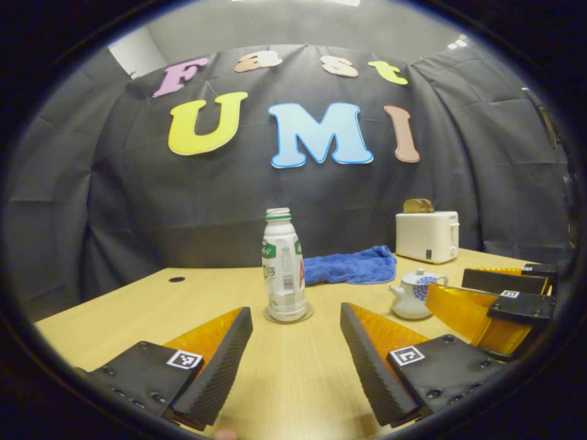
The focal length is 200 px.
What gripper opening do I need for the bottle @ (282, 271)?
~5.8 centimeters
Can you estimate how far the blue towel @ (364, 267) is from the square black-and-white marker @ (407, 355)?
~46.3 centimeters
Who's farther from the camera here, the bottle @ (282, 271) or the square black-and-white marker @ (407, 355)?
The bottle
